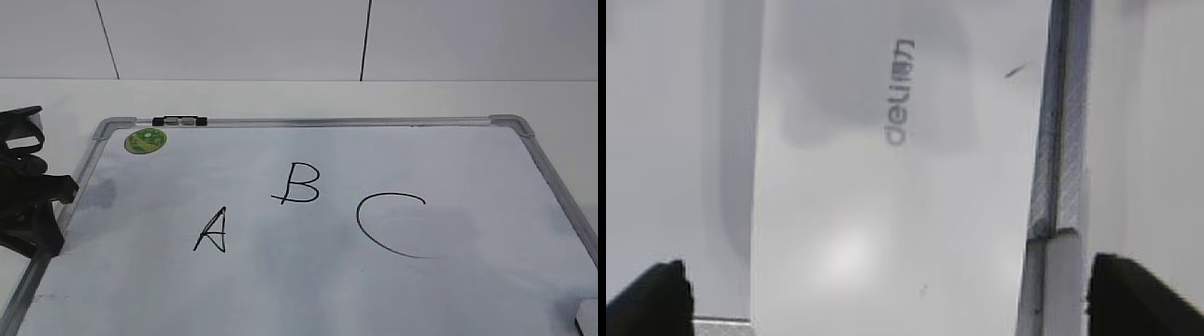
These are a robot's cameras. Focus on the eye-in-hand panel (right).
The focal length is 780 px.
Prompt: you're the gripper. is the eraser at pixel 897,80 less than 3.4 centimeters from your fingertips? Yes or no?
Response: no

